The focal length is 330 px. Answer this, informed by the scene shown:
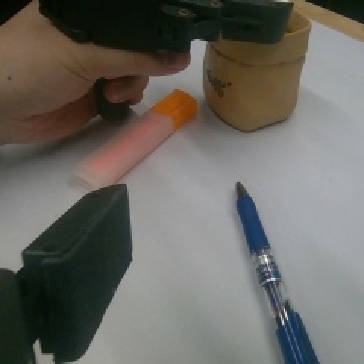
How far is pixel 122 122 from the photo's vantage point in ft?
0.92

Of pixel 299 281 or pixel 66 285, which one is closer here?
pixel 66 285

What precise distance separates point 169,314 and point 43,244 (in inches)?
4.45

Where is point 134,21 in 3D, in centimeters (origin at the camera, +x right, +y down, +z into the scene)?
(-2.3, -8.0, 16.7)

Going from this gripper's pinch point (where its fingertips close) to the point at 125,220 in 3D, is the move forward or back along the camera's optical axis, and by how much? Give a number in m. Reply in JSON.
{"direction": "back", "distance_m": 0.018}

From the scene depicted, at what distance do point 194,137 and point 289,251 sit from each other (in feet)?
0.39

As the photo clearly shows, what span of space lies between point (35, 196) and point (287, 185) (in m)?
0.17

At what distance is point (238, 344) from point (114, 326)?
0.198 ft

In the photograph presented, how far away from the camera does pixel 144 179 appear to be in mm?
233

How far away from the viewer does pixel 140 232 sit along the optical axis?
20.1cm

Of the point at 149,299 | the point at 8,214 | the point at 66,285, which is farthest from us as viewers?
the point at 8,214

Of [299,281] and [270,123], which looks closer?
[299,281]

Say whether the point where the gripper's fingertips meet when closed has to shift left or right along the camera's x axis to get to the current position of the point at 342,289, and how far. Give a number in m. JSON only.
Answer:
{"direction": "right", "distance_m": 0.064}

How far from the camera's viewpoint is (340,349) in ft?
0.48

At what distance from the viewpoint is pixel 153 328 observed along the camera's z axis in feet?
0.53

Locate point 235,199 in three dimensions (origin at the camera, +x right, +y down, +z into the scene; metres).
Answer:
(0.036, 0.011, 0.216)

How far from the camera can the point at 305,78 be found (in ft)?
1.06

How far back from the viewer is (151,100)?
0.996 ft

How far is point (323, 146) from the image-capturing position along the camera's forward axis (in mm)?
249

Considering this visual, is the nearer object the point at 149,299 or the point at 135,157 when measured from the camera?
the point at 149,299

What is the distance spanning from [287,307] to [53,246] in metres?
0.13

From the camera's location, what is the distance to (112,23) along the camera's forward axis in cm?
17.0

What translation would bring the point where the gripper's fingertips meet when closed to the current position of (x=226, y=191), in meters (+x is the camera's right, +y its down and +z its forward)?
(0.010, 0.000, 0.110)

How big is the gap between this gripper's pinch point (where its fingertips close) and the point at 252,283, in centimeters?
8.1

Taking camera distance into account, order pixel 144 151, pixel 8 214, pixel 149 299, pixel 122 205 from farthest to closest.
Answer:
pixel 144 151, pixel 8 214, pixel 149 299, pixel 122 205

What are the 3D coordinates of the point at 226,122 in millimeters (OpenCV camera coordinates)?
(37, -49, 269)

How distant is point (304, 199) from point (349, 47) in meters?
0.26
